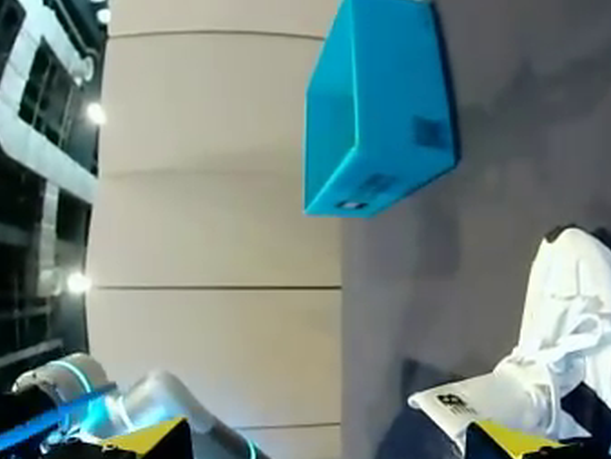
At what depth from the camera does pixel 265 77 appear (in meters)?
2.00

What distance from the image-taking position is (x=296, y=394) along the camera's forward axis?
6.306ft

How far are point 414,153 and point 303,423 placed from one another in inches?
73.39

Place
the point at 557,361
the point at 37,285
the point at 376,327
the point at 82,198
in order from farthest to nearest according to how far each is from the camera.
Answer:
the point at 82,198 → the point at 37,285 → the point at 376,327 → the point at 557,361

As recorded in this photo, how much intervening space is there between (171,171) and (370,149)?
1738mm

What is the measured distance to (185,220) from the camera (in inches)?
76.20

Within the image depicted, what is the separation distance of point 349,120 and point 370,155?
1.288ft

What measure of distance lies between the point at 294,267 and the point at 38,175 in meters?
4.81

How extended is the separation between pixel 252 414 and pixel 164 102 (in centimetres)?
177.4

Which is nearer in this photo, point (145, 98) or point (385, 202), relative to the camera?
point (385, 202)

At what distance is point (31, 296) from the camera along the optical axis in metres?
4.74

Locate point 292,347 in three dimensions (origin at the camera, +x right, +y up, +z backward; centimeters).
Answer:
(-7.1, -62.0, -194.7)

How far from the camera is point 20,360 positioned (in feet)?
14.36

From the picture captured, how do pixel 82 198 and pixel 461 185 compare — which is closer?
pixel 461 185

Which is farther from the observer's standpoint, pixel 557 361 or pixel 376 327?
pixel 376 327

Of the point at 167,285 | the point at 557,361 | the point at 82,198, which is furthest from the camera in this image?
the point at 82,198

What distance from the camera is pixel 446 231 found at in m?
0.50

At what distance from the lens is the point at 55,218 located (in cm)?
498.9

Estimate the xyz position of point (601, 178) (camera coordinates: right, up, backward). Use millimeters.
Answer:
(241, 53, -245)

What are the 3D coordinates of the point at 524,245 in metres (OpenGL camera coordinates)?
(0.221, -0.010, -0.342)

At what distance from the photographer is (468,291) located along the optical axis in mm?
438

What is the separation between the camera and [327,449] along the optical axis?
1.91 m

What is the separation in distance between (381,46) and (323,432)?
2.00m
